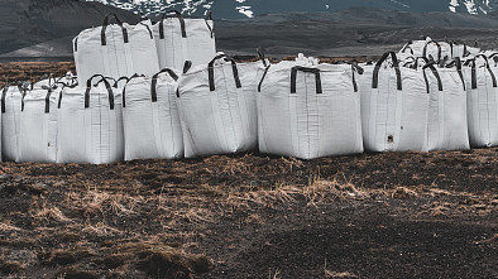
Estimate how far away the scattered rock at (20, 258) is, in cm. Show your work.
Opposite edges: (7, 260), (37, 259)
Real span ≈ 21.0 cm
Span in the image = √((37 - 7)² + (260 - 259)²) = 30 px
Focal length ≈ 780 px
Depth = focal length · real span / span in the image = 780 · 21.0 / 30 = 546.0 cm
